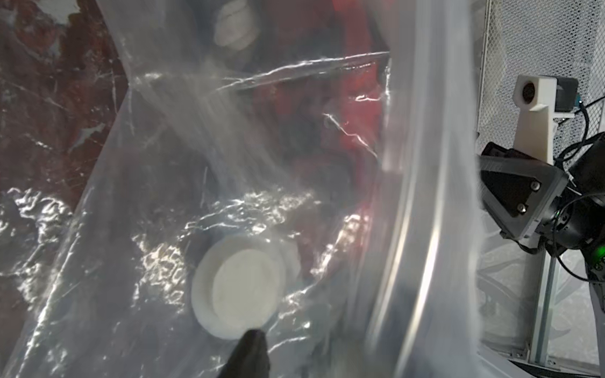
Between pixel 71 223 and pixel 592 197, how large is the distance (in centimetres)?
44.4

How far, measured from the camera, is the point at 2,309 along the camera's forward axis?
16.4 centimetres

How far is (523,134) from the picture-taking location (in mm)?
344

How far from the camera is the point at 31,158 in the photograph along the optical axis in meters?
0.163

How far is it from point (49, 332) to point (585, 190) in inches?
17.61

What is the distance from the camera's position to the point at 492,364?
503 mm

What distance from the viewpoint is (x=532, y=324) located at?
0.798m

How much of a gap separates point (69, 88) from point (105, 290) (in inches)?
3.97

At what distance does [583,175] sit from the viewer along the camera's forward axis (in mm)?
358

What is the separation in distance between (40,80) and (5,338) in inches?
4.01

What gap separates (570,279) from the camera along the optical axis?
0.730m

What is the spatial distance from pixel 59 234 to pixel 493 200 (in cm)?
32.0

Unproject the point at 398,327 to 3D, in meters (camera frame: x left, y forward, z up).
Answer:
(-0.057, 0.218, -0.074)

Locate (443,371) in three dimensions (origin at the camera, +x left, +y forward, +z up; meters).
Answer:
(-0.068, 0.180, -0.081)

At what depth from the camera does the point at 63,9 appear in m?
0.162

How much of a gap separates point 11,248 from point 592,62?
0.766 m

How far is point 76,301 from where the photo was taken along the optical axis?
0.194 metres

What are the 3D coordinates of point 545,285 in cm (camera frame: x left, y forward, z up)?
(-50.8, 74.5, -18.5)
